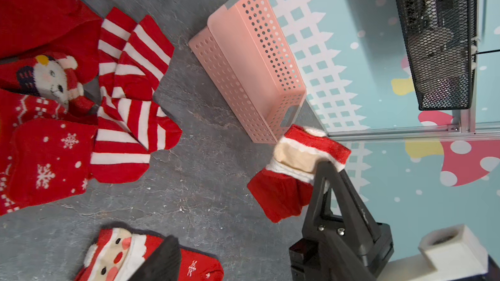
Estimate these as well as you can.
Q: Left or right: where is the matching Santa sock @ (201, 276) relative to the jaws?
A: left
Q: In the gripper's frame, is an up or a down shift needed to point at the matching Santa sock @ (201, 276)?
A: down
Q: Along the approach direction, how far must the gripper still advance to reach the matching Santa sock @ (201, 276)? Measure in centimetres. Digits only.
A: 17.9
